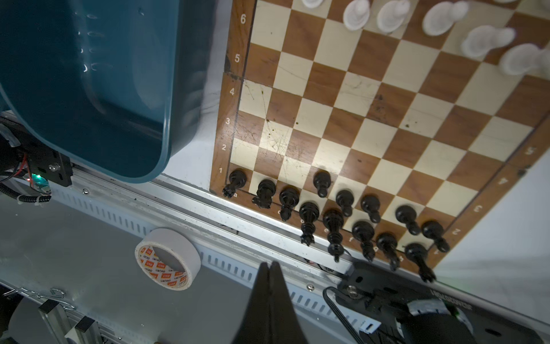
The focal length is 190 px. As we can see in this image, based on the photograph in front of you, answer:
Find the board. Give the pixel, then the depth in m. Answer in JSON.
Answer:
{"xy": [233, 119], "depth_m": 0.176}

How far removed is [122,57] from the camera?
19.3cm

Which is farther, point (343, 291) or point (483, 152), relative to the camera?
point (343, 291)

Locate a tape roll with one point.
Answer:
(166, 259)

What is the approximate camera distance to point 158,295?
36.5 centimetres

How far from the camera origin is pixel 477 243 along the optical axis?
0.18 meters

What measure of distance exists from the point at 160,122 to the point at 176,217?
0.428ft

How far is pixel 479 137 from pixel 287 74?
0.14 meters

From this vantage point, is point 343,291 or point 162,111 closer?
point 162,111

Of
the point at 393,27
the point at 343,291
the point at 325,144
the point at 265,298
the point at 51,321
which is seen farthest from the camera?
the point at 51,321

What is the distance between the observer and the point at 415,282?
0.21 metres

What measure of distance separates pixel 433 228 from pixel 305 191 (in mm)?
111

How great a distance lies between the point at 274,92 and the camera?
0.16 m

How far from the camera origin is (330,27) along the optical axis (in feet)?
0.44

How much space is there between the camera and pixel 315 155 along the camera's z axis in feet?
0.56

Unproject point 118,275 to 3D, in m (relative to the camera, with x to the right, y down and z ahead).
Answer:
(-0.294, 0.207, 0.376)

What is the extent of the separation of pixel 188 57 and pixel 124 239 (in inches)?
12.83

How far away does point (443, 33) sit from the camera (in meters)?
0.12

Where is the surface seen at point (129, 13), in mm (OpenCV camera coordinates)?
(-127, -128, 175)

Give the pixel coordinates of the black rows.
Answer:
(342, 214)
